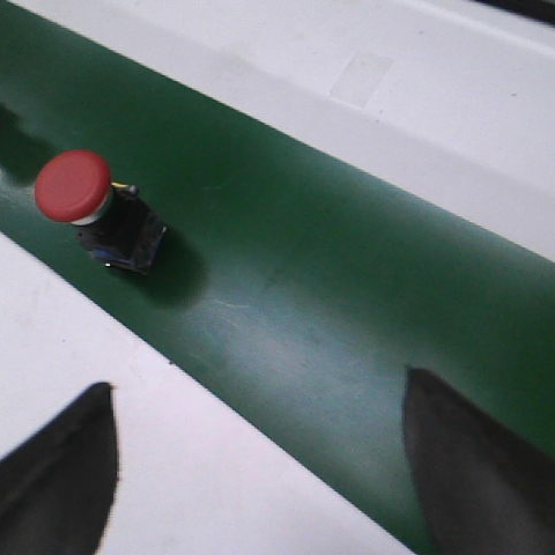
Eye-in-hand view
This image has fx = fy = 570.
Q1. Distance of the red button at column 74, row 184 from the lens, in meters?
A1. 0.260 m

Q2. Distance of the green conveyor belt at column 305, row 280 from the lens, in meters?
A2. 0.303 m

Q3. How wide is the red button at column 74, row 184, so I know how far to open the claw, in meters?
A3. 0.036 m

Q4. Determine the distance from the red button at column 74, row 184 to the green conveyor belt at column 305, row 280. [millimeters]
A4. 126 mm

